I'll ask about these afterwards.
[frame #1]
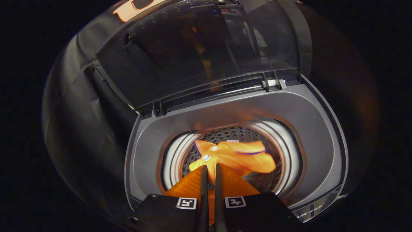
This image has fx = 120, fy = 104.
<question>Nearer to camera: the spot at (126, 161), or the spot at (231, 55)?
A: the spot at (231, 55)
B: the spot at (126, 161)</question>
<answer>A</answer>
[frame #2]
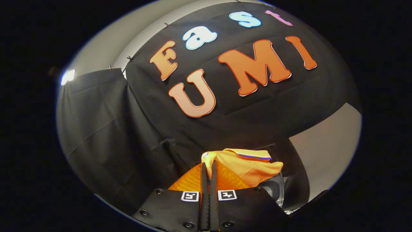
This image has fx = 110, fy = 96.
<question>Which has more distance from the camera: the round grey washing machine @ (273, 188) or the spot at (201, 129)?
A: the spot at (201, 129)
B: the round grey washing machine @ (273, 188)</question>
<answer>A</answer>
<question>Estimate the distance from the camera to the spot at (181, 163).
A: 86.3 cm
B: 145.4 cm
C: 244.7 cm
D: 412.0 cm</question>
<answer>A</answer>
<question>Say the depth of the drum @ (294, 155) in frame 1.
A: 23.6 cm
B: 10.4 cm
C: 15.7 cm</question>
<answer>C</answer>
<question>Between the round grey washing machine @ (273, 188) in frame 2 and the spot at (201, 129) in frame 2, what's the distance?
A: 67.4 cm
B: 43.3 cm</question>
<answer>A</answer>
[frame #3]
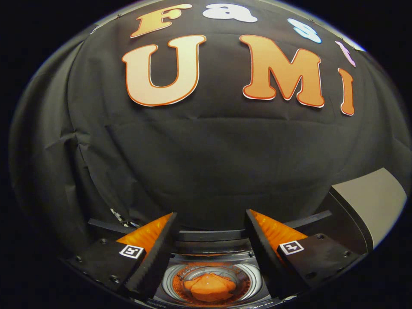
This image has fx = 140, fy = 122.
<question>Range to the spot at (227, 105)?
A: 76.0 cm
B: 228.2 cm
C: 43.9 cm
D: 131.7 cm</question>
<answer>C</answer>
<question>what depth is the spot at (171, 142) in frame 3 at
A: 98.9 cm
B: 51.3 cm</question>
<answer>B</answer>
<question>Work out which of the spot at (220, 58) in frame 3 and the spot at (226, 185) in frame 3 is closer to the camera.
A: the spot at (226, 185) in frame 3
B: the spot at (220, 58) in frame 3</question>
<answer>B</answer>
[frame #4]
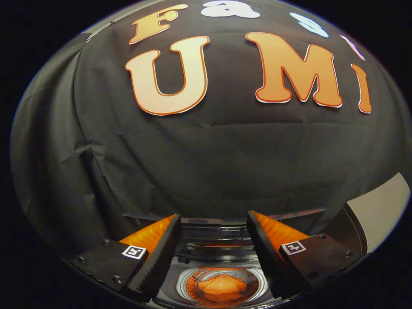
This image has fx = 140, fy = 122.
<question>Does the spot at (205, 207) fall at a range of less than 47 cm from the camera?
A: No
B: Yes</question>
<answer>A</answer>
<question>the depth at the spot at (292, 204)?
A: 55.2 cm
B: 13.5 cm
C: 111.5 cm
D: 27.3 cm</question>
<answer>A</answer>
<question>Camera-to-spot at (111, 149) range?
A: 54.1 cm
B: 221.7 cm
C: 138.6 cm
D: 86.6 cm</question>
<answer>A</answer>
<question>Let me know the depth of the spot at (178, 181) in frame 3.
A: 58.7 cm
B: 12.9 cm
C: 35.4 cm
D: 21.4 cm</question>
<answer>A</answer>
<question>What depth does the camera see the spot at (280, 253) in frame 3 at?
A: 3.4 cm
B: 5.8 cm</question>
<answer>B</answer>
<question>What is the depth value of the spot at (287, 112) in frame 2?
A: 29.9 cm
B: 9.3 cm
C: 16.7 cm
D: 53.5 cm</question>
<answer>D</answer>
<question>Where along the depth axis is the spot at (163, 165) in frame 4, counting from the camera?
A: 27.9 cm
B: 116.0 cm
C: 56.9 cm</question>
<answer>C</answer>
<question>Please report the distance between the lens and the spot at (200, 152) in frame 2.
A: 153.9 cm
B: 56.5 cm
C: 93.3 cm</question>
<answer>C</answer>
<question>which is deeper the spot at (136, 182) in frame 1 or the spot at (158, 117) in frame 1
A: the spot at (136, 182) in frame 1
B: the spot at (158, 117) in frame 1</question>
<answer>B</answer>
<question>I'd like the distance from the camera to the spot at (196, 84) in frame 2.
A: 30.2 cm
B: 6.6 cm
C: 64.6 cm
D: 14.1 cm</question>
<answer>C</answer>
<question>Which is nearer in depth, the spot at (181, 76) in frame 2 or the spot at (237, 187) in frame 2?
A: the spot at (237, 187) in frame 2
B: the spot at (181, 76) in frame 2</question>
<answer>A</answer>
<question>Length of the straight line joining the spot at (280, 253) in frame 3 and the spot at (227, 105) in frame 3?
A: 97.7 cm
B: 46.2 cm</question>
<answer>B</answer>
